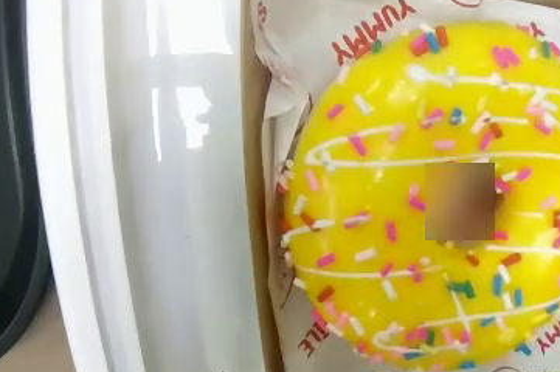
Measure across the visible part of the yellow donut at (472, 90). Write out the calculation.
Actual size ≈ 8.7 cm
Edge pixels: (430, 370), (464, 24)
Size in the image = √((464 − 430)² + (370 − 24)²) = 348 px
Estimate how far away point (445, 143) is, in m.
0.12
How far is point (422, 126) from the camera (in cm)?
12.1
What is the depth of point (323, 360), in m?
0.17
